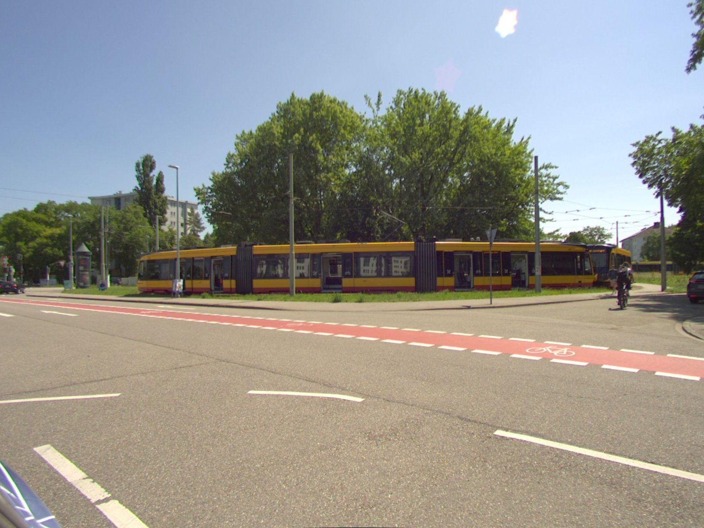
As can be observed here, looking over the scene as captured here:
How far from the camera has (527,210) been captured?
4157cm

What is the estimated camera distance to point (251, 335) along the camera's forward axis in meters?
10.8

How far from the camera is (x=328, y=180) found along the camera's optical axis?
38678mm

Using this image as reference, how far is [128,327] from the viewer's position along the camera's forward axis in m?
13.0

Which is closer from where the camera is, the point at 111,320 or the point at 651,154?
the point at 111,320

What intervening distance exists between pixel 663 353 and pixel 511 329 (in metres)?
3.62

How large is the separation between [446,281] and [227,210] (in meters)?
26.8

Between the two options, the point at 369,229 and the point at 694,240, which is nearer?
the point at 369,229

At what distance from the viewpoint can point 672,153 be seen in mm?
27041

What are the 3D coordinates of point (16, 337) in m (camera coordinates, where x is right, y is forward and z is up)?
(-8.64, 11.42, -1.83)

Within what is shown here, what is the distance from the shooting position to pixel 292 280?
24841 mm

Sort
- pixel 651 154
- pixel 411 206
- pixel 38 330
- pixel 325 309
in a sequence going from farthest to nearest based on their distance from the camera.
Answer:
pixel 411 206 > pixel 651 154 > pixel 325 309 > pixel 38 330

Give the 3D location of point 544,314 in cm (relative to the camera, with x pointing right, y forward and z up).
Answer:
(665, 1503, -170)

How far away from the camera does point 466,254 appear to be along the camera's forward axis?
2764cm

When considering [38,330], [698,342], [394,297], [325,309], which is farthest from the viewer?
[394,297]

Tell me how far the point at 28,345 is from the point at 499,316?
13.0 meters

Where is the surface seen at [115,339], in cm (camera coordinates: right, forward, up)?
(-562, 1051, -174)

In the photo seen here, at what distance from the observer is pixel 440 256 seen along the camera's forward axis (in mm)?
26465

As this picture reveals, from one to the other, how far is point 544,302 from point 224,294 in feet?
63.8

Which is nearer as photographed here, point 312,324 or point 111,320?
point 312,324

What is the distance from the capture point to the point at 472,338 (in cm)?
952

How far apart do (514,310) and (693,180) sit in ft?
55.6

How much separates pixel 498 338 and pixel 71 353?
870cm
